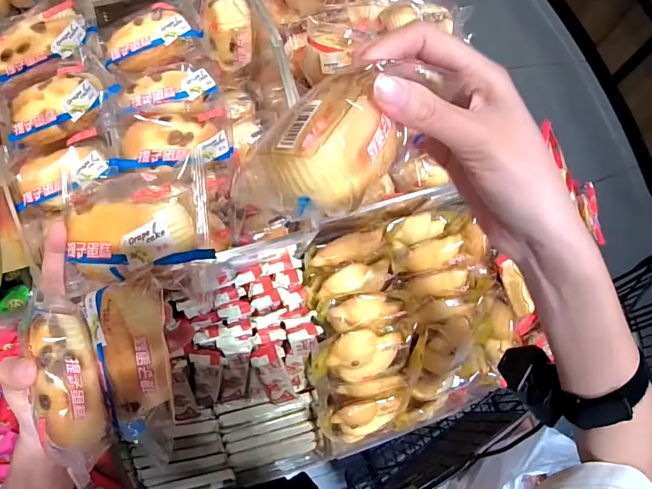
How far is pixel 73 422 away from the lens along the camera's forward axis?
0.19 metres

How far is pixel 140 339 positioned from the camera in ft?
0.68

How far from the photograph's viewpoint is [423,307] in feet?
1.51

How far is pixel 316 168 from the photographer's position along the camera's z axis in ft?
0.58

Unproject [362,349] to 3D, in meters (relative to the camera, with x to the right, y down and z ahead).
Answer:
(0.039, 0.101, 0.454)

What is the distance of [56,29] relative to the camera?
0.898ft

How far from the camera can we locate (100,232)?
22.1cm

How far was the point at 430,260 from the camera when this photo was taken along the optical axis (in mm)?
484

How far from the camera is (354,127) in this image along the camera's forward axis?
0.603 ft

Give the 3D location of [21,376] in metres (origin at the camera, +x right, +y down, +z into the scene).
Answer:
(-0.146, 0.067, 0.188)

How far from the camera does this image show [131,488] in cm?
44.8
